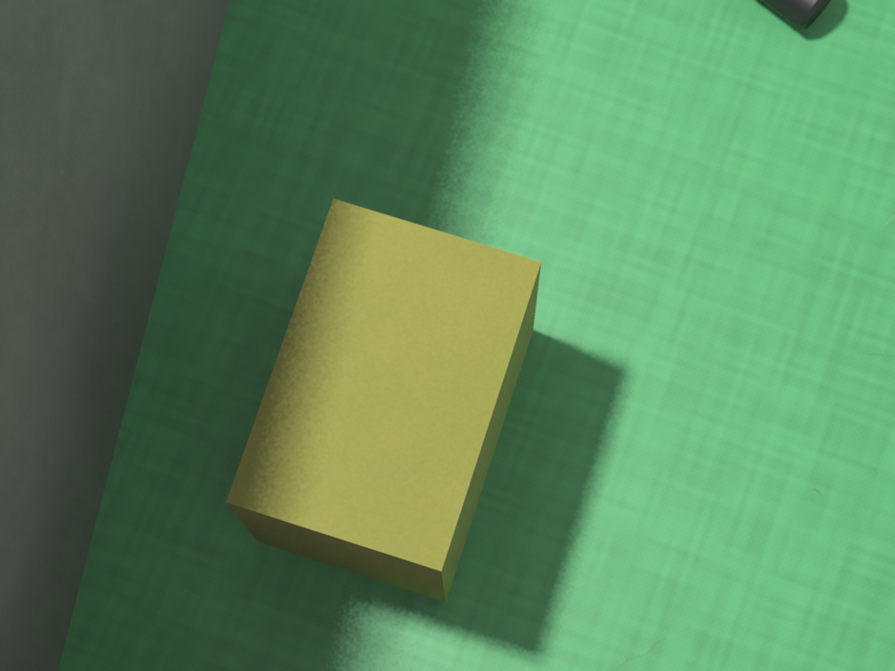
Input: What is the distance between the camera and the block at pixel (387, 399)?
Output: 36.0 cm
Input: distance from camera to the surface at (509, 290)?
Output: 36.5 cm
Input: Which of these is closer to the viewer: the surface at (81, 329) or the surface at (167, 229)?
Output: The surface at (81, 329)
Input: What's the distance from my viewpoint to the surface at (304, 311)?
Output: 36.5 cm
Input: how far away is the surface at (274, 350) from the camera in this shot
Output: 41.7 cm
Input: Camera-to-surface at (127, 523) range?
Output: 40.8 cm
